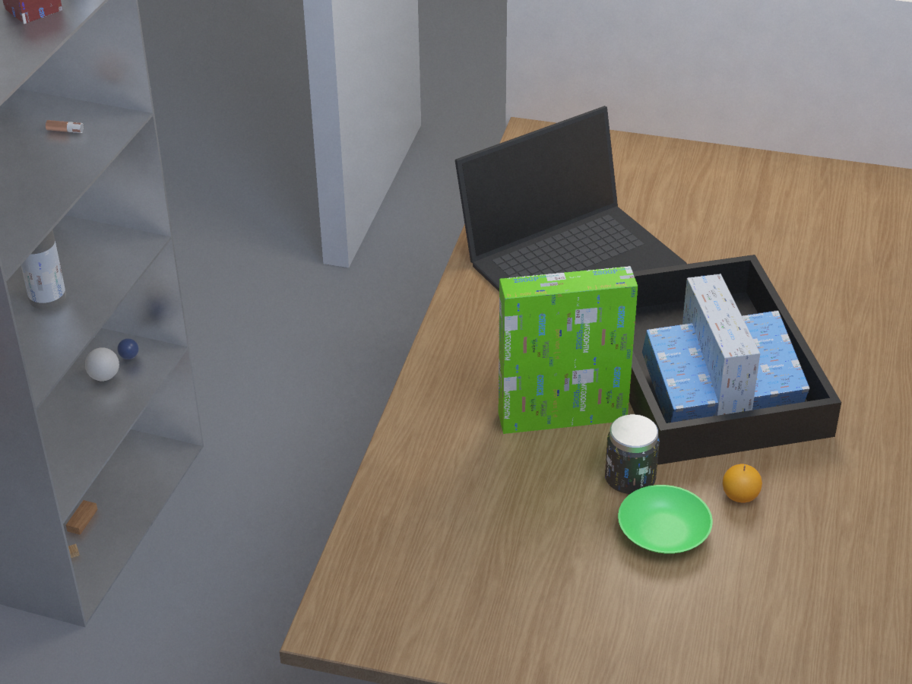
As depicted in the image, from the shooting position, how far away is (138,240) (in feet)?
10.482

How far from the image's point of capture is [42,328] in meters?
2.992

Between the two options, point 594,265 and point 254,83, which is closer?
point 594,265

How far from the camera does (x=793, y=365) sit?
268.9 cm

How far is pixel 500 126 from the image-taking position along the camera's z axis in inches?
178.63

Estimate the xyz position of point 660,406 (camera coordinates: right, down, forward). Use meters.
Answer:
(0.337, 0.107, 2.722)

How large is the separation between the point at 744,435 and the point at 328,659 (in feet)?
2.502

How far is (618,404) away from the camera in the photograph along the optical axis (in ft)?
8.772

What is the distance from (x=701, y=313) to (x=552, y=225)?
0.491 m

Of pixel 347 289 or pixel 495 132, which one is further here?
pixel 495 132

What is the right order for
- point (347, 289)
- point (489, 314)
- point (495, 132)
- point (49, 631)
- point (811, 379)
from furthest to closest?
1. point (495, 132)
2. point (347, 289)
3. point (49, 631)
4. point (489, 314)
5. point (811, 379)

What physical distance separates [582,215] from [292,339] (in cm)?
99.0

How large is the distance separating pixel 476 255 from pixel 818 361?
643mm

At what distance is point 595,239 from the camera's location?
3.061m

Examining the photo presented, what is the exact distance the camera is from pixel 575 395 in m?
2.647

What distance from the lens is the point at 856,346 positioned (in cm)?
284.0

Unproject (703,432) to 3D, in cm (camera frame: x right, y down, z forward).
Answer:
(38.9, 14.3, 259.7)
